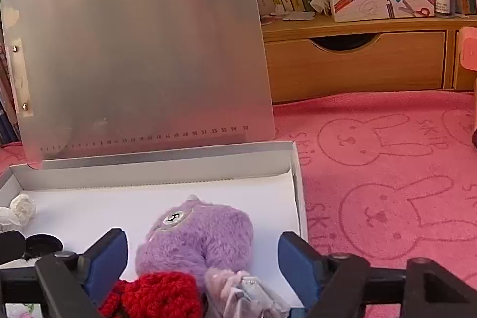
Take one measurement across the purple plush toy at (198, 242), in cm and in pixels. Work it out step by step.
Actual size: about 6.7 cm
Opposite edges: (149, 231), (250, 254)
Size in pixels = sqrt((250 - 149)^2 + (254 - 231)^2) = 104 px
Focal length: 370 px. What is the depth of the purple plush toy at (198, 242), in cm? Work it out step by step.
Depth = focal length * actual size / size in pixels = 370 * 6.7 / 104 = 23.8 cm
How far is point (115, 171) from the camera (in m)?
0.331
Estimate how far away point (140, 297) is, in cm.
17.0
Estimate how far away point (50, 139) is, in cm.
42.0
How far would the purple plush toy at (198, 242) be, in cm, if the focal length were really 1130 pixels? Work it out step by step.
Depth = focal length * actual size / size in pixels = 1130 * 6.7 / 104 = 72.8 cm
